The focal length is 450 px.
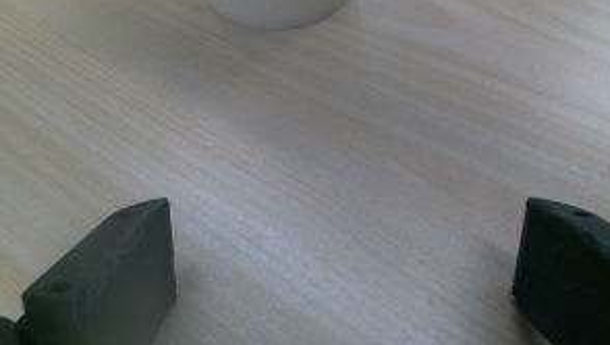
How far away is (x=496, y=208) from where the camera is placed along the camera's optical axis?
4.57 inches

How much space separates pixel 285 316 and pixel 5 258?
68mm

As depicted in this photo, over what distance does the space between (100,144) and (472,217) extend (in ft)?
0.333

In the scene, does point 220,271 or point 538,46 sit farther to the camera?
point 538,46

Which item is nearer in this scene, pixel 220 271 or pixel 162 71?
pixel 220 271

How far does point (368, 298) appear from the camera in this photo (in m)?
0.103

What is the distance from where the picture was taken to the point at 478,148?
0.413ft

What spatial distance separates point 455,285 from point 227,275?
54 millimetres

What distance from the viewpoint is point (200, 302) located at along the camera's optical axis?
0.101 metres

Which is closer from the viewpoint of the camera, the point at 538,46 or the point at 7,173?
the point at 7,173

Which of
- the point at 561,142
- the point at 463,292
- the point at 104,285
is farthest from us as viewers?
the point at 561,142

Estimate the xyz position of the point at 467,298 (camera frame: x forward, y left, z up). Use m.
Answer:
(0.103, -0.038, -0.029)

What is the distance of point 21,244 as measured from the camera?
0.354ft

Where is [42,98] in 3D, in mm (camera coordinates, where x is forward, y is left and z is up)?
(134, 77, 22)

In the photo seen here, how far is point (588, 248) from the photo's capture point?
0.233 feet

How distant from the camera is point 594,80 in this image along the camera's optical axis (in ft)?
0.455

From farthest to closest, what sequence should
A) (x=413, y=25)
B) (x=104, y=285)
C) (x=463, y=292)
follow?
(x=413, y=25)
(x=463, y=292)
(x=104, y=285)

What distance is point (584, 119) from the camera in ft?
0.428

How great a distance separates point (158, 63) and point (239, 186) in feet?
0.172

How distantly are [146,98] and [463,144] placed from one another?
9.2 cm

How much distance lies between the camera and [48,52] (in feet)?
0.472

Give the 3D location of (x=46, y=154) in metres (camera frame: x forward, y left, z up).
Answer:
(0.122, 0.070, 0.005)
